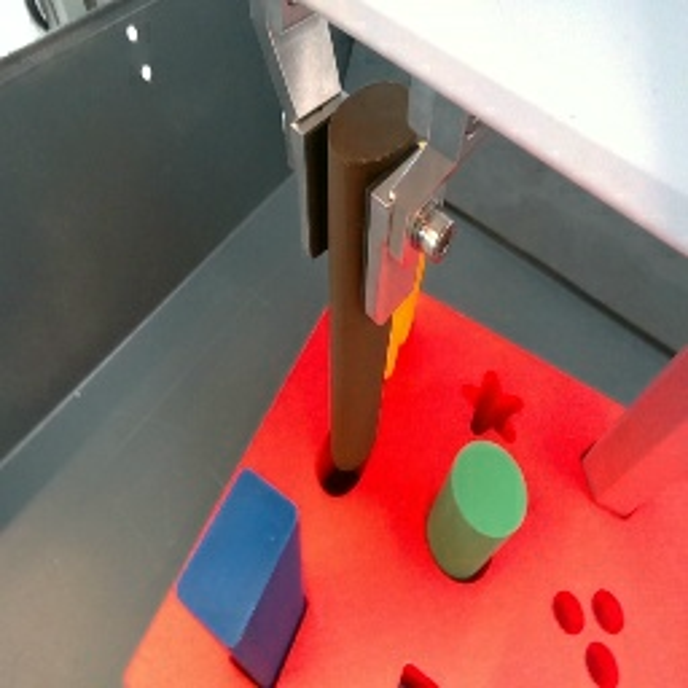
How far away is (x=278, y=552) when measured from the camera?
11.5 centimetres

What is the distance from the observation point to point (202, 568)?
112mm

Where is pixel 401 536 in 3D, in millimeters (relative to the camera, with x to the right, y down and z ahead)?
(34, 75, 218)

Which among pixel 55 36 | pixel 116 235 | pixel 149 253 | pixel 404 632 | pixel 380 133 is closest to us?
pixel 380 133

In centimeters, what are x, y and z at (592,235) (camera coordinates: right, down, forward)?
(21.7, -6.9, 35.2)

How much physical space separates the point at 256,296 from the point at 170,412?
9.8 centimetres

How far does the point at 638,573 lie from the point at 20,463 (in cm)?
37.3

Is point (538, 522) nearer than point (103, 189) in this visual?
Yes

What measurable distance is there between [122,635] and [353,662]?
13.7 centimetres

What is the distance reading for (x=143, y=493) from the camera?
272mm

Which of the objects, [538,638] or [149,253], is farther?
[149,253]

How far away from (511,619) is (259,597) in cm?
14.9

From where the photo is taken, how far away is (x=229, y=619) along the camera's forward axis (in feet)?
0.353

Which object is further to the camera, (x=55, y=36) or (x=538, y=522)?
(x=55, y=36)

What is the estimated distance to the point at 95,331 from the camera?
1.001ft

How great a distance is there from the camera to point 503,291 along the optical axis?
1.190ft

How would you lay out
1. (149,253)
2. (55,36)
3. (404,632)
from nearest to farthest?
(404,632), (55,36), (149,253)

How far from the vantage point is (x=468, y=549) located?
0.184 meters

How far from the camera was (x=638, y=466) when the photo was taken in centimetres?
20.1

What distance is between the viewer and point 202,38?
1.015ft

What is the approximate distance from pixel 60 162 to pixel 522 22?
0.283 metres

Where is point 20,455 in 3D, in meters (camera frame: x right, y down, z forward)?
(-0.213, 0.056, 0.279)

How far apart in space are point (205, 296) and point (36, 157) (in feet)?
0.436
